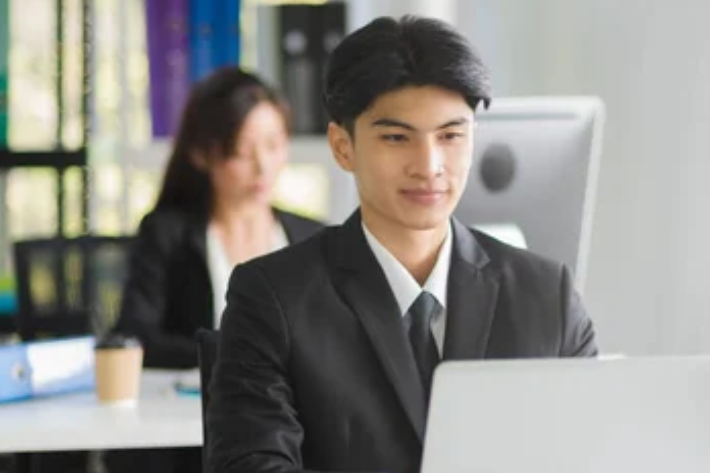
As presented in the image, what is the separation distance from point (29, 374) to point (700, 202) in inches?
81.9

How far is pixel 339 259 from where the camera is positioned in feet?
7.70

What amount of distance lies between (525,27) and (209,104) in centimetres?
129

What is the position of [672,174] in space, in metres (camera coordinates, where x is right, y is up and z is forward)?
(0.82, 0.16, 4.82)

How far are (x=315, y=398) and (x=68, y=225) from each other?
121 inches

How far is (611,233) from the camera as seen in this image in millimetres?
5011

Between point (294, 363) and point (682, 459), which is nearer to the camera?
point (682, 459)

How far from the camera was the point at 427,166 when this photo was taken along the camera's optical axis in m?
2.28

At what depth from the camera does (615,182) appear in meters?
4.99

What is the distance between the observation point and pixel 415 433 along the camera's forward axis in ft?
7.50

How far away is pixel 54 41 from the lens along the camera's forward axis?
5260mm

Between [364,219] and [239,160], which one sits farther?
[239,160]

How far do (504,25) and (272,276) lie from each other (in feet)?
10.3

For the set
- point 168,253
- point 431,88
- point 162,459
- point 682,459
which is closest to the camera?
point 682,459

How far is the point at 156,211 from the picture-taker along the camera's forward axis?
4.28 meters

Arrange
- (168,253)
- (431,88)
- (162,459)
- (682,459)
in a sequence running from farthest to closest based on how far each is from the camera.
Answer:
(168,253) → (162,459) → (431,88) → (682,459)

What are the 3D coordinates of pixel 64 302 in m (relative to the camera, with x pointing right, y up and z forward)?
(-0.68, -0.16, 4.40)

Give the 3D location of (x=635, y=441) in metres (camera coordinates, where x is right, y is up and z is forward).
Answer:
(0.28, -0.20, 1.85)

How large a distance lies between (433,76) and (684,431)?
2.00 ft

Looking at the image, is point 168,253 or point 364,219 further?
point 168,253

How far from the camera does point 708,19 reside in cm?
471

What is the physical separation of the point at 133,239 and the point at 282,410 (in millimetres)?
2120

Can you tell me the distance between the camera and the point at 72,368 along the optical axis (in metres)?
3.41
